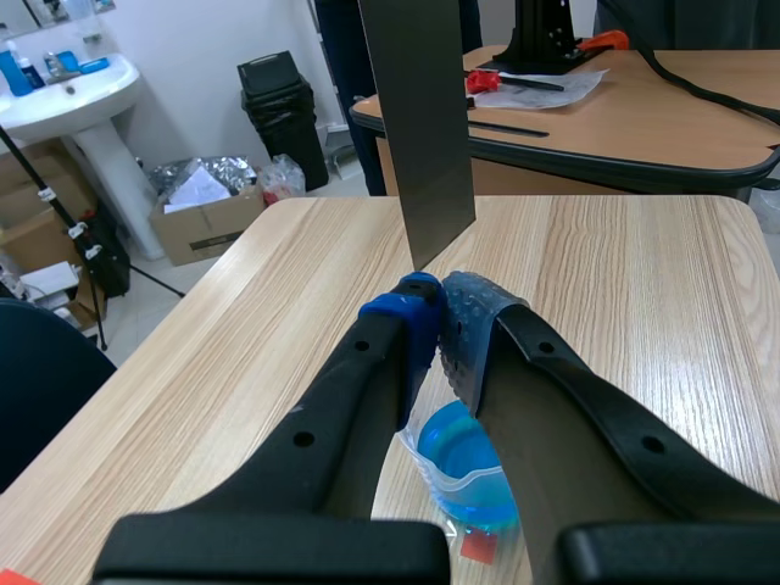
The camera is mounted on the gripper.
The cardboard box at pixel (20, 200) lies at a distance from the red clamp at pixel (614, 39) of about 221.4 cm.
